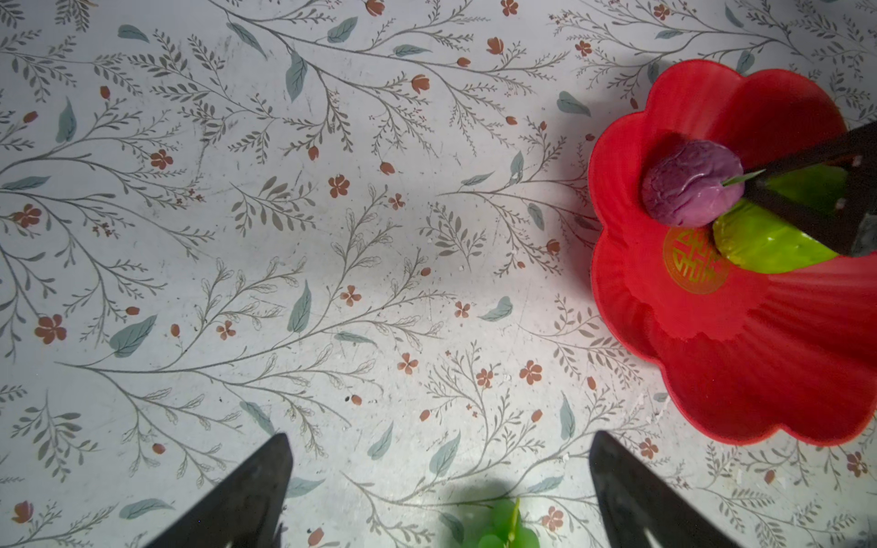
Question: Annotating this image, I draw a line starting at the gripper and ending at the purple ball located at [686, 198]. Does it head right or left?
A) right B) left
Answer: A)

Question: Seen from the wrist camera, should the robot steer its gripper right or left to approach the purple ball located at [686, 198]?
A) right B) left
Answer: A)

